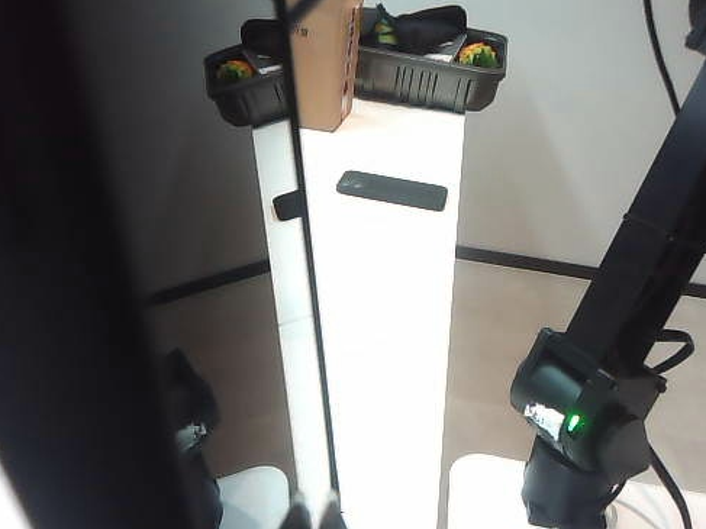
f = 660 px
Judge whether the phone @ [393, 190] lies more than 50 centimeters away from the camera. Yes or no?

Yes.

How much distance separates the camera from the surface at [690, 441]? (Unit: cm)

The camera is 169.6 centimeters from the surface at [690, 441].

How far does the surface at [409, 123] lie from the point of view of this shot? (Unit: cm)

That's 131.7 centimeters.

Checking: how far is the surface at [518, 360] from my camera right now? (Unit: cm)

Roughly 189.3 centimeters.

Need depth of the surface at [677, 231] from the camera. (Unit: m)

I'd estimate 0.381 meters.

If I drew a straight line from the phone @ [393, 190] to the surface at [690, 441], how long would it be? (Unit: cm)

Just about 121.1 centimeters.

